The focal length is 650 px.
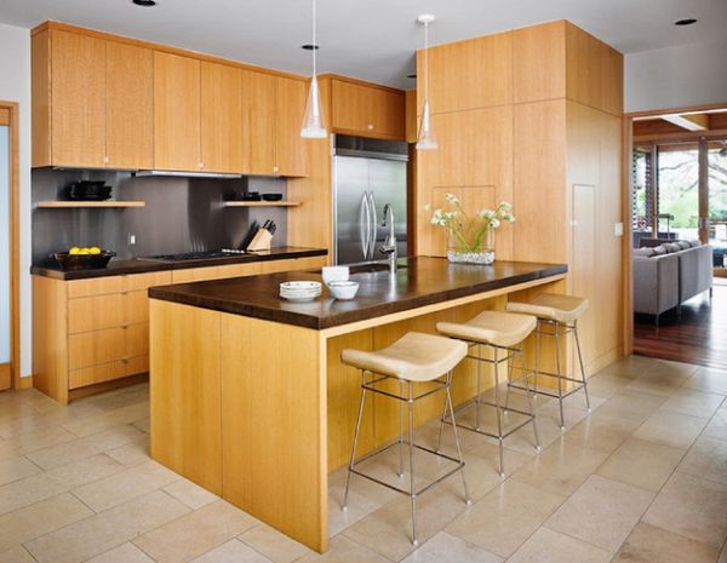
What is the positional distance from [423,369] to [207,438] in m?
1.08

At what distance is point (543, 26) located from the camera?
4.42 meters

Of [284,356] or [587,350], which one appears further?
[587,350]

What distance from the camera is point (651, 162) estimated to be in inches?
452

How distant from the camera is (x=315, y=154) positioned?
20.3 feet

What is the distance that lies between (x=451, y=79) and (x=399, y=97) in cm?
204

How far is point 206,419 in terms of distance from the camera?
2955mm

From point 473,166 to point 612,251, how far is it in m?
1.46

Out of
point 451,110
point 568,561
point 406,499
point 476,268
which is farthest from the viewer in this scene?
point 451,110

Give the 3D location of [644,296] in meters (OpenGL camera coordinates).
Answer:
(2.93, -0.15, -6.79)

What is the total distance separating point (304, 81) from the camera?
613cm

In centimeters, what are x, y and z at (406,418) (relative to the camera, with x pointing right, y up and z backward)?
(24, -77, -367)

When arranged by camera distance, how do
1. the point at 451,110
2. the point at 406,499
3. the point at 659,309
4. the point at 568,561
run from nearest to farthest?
the point at 568,561 < the point at 406,499 < the point at 451,110 < the point at 659,309

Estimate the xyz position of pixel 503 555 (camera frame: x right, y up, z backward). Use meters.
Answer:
(0.52, -1.01, -2.40)

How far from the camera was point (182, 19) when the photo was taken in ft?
14.3

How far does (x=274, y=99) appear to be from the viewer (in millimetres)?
5871

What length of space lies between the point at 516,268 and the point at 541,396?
2.99 ft

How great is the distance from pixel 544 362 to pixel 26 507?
3.36m

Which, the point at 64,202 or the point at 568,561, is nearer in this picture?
the point at 568,561

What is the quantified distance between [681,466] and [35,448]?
11.0 feet

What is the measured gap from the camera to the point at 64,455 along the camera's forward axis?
3420 mm

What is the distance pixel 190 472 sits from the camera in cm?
308

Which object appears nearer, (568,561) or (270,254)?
(568,561)
